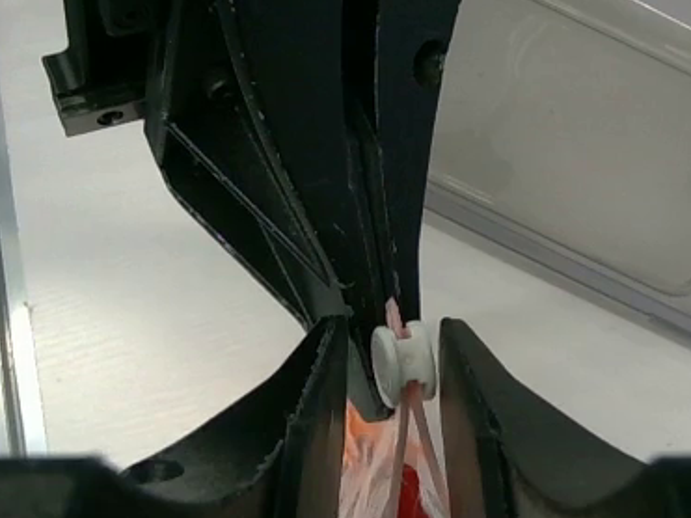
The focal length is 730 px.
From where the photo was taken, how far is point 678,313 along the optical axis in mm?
412

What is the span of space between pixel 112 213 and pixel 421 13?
0.409 meters

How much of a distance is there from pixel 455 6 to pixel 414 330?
66 mm

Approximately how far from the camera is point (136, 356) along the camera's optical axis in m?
0.472

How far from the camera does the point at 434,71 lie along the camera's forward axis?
5.34 inches

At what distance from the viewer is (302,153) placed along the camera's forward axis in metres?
0.131

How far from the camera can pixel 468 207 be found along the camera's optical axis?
51.4cm

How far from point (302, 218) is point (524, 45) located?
467 millimetres

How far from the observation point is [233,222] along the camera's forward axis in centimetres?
17.6

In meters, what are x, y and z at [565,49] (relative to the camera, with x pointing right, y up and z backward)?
(0.173, 0.165, -0.557)

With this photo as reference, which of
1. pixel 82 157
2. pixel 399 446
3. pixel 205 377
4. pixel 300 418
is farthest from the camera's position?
pixel 82 157

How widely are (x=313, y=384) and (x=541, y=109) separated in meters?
0.478

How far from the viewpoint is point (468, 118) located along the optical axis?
0.534 metres

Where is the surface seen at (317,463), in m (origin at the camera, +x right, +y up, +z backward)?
(-0.004, -0.027, -0.098)

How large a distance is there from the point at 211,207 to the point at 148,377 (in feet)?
1.046

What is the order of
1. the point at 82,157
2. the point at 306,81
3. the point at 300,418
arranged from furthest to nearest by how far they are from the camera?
the point at 82,157, the point at 306,81, the point at 300,418

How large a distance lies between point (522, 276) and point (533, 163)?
88 mm

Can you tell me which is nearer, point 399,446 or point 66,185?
point 399,446

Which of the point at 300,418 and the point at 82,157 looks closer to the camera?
the point at 300,418

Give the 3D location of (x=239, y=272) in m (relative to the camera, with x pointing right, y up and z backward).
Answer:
(-0.069, -0.009, -0.491)

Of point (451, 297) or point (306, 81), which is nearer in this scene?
point (306, 81)

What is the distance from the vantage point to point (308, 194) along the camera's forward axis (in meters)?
0.136

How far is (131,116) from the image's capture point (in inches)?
6.82
